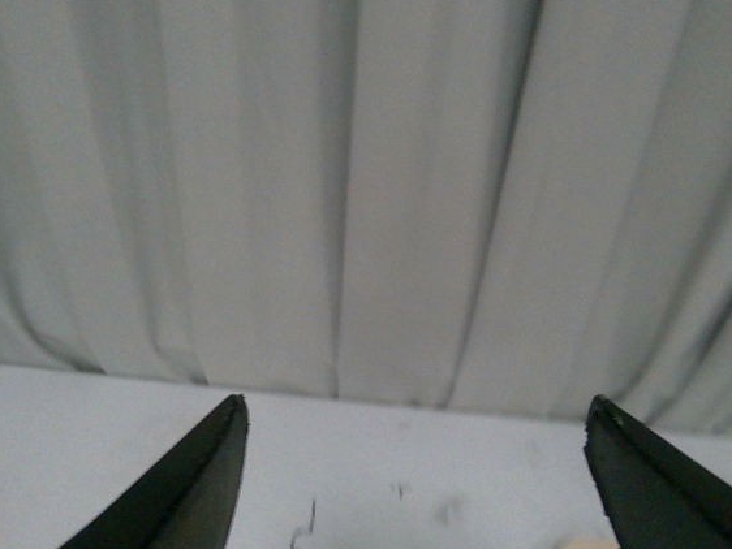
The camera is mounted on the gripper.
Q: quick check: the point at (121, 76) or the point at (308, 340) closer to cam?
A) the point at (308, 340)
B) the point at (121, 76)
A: B
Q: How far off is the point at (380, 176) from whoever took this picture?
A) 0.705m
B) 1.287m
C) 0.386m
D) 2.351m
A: C
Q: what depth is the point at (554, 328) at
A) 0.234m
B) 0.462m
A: B
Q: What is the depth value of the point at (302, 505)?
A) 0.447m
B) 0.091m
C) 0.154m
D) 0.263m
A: A
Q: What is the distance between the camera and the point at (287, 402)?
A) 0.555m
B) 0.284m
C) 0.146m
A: A
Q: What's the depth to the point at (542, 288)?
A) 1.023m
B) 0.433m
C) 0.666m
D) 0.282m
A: B
